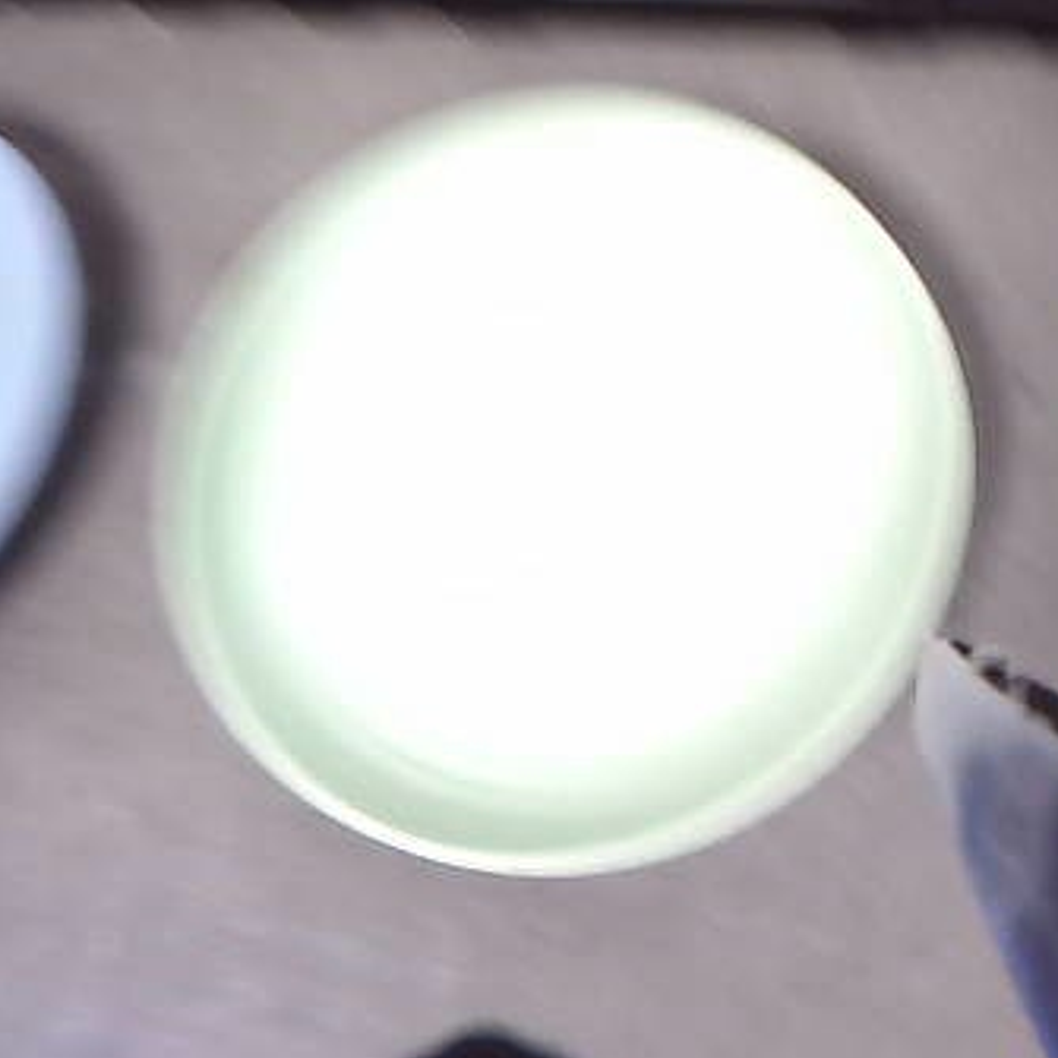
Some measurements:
Query: The plate at (563, 487) — how wide is it in reality?
Result: 208 mm
Query: Looking at this photo, what's the depth of the plate at (563, 487)?
Result: 374 mm
